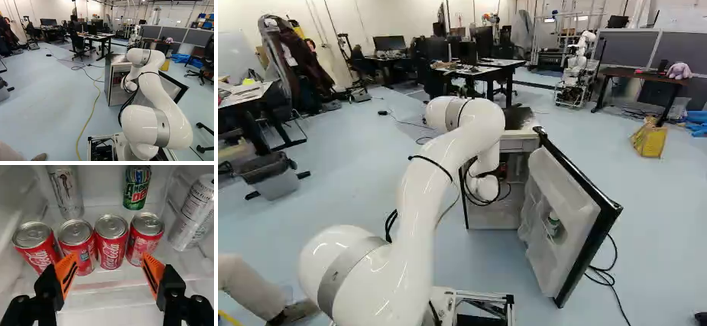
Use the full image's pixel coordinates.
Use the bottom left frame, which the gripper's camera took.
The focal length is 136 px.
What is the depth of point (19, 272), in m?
0.257
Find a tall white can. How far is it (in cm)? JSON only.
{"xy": [202, 212], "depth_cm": 22.8}
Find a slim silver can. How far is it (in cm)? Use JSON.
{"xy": [65, 187], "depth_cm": 29.9}
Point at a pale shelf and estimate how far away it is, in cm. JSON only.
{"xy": [129, 282], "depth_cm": 26.6}
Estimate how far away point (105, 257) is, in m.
0.246
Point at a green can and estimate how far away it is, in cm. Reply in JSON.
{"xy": [137, 185], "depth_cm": 34.3}
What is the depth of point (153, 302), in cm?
40.7
